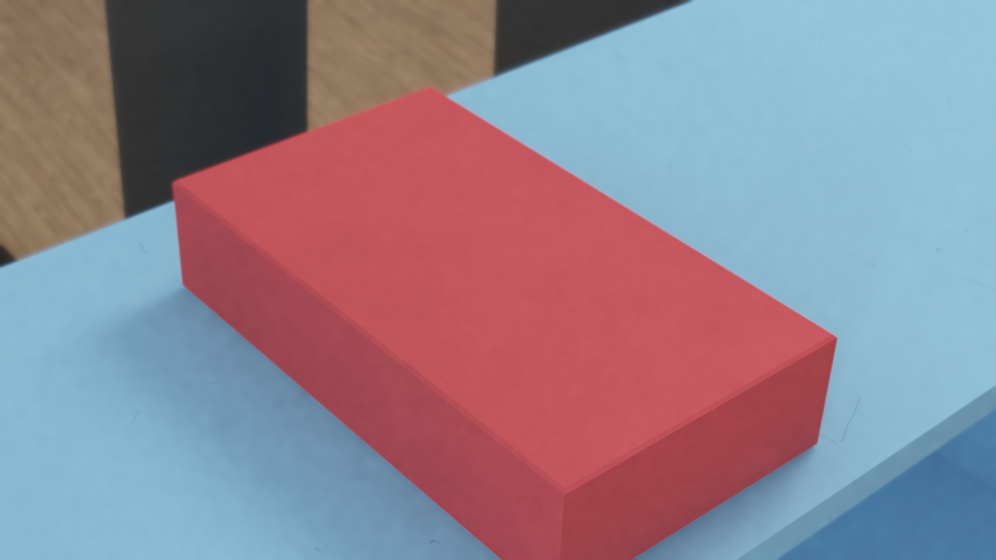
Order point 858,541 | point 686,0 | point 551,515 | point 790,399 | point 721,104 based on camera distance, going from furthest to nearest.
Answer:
point 686,0 → point 858,541 → point 721,104 → point 790,399 → point 551,515

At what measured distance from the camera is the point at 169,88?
0.664 meters

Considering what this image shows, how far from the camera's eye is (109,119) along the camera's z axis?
270.5 cm

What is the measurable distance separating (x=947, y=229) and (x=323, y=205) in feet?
0.584

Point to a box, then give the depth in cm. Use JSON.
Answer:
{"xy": [504, 328], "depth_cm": 35.7}

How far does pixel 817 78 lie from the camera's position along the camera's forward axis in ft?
1.724

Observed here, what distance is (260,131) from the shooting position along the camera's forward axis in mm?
686

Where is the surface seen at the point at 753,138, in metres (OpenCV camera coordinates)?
(0.077, -0.043, 0.492)

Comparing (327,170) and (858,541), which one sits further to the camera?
(858,541)

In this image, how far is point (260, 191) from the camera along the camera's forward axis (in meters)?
0.399

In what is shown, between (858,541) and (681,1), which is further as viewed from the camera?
(681,1)

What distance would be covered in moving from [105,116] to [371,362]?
245.2cm

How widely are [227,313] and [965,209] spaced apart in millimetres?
210

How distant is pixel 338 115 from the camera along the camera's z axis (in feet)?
8.984

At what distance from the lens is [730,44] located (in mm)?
543

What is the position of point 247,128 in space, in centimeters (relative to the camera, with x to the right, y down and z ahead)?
(-10.4, -6.3, 68.1)

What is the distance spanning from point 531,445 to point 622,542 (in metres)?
0.031

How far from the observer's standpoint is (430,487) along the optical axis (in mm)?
356
